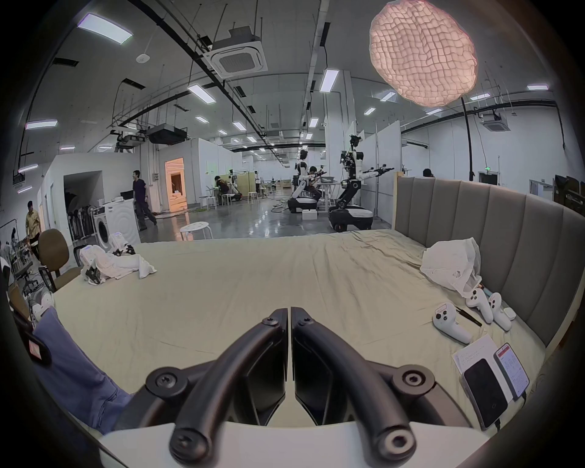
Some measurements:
For pixel (364,155) versus pixel (209,208), closer to the camera is pixel (364,155).
Pixel (299,214) sits three hundred ninety-three centimetres from the camera.
Pixel (352,329) appears at a camera distance of thirty-five centimetres.
